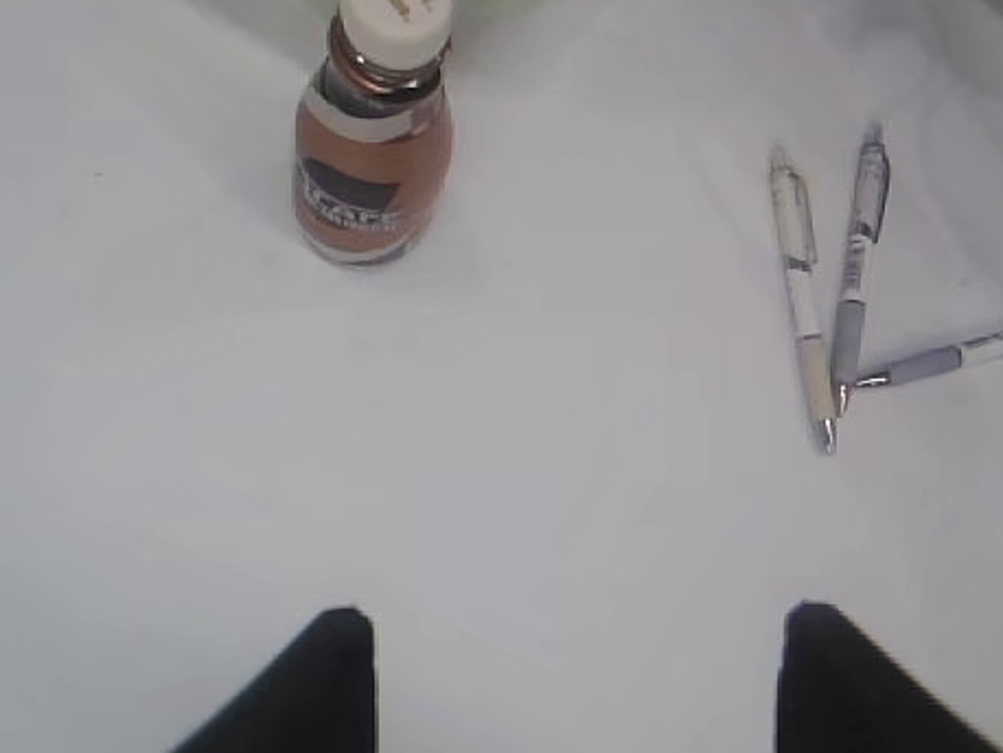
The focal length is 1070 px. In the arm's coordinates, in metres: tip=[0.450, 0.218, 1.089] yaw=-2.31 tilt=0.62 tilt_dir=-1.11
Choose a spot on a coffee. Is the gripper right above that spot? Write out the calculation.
Coffee: pixel (373, 130)
Spot straight below the gripper: (358, 642)
Gap right in the image: about -0.012 m
Gap up in the image: about 0.165 m
Image right, in the arm's axes = (cos(yaw), sin(yaw)) = (cos(-2.31), sin(-2.31)) = (-0.674, -0.739)
Image up, in the arm's axes = (-sin(yaw), cos(yaw)) = (0.739, -0.674)
Move = gap right * image right + gap up * image up = -0.012 * (-0.674, -0.739) + 0.165 * (0.739, -0.674) = (0.130, -0.102) m
New position = tip + move = (0.450, 0.218) + (0.130, -0.102) = (0.580, 0.116) m
Distance to move = sqrt(0.130^2 + (-0.102)^2) = 0.165 m
Lined up (within 0.02 m)? 0.165 >= 0.02, so no
